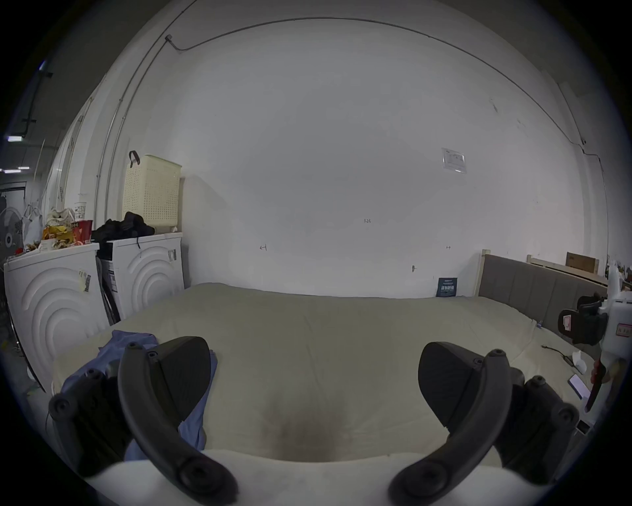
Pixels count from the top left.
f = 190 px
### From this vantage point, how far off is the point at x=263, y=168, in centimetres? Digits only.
109.3

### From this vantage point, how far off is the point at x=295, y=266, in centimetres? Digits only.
115.9

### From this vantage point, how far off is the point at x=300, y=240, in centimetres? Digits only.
113.7

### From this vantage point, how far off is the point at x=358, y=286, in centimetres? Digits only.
114.8

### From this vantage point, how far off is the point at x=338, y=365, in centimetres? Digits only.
48.7

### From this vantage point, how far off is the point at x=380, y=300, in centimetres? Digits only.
102.6

